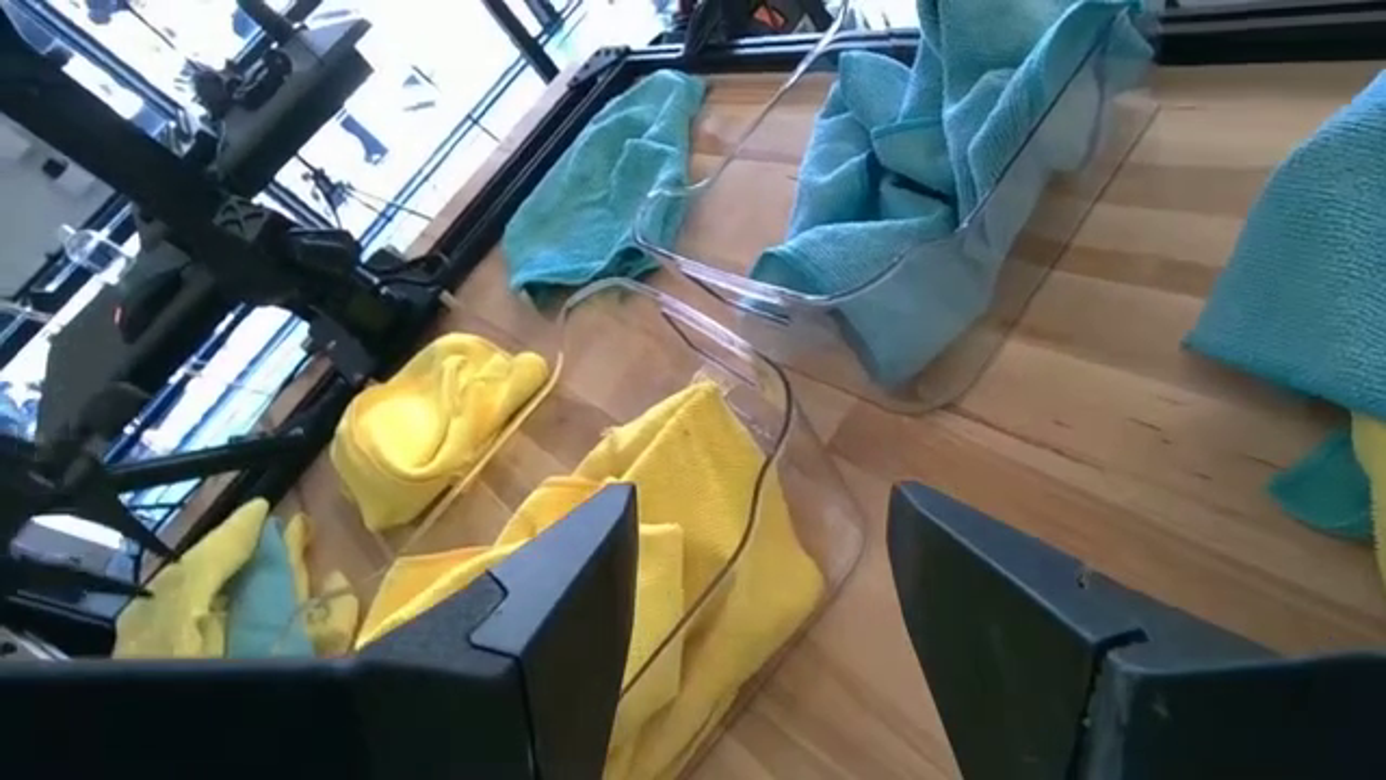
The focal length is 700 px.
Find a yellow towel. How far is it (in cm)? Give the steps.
Position in the image: (421, 423)
Opposite edges: (347, 488), (508, 354)
Size in the image = √((508 - 347)² + (488 - 354)²) = 209 px
True size ≈ 15.4 cm
Distance from the camera = focal length × true size / size in the image = 700 × 15.4 / 209 = 51.6 cm
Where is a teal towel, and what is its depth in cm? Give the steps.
Position in the image: (570, 248)
Opposite edges: (535, 300), (705, 91)
Size in the image = √((705 - 535)² + (300 - 91)²) = 269 px
True size ≈ 24.5 cm
Distance from the camera = focal length × true size / size in the image = 700 × 24.5 / 269 = 63.8 cm
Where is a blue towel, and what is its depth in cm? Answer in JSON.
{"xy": [921, 131], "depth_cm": 33.5}
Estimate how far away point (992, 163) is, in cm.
28.1
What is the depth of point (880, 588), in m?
0.304
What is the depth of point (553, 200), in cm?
65.6
